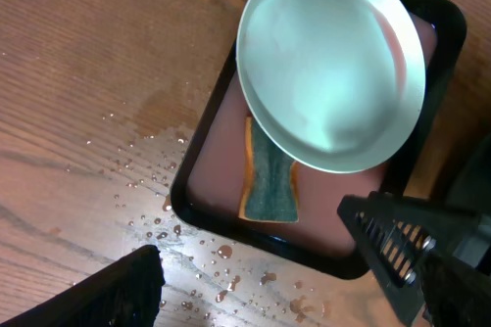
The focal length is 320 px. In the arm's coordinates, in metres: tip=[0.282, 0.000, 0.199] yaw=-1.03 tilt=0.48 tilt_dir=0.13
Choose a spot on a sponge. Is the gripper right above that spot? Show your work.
Sponge: at (269, 201)
Spot straight below the gripper: (246, 183)
Gap right in the image ≈ 0.018 m
Gap up in the image ≈ -0.012 m
Image right, in the arm's axes = (cos(yaw), sin(yaw)) = (cos(-1.03), sin(-1.03)) = (0.515, -0.857)
Image up, in the arm's axes = (-sin(yaw), cos(yaw)) = (0.857, 0.515)
Move = gap right × image right + gap up × image up = 0.018 × (0.515, -0.857) + (-0.012) × (0.857, 0.515) = (-0.001, -0.022) m
Goal = tip + move = (0.282, 0.000) + (-0.001, -0.022) = (0.281, -0.022) m
Distance to move = √((-0.001)² + (-0.022)²) = 0.022 m
Lined up (within 0.02 m)? 0.022 ≥ 0.02, so no
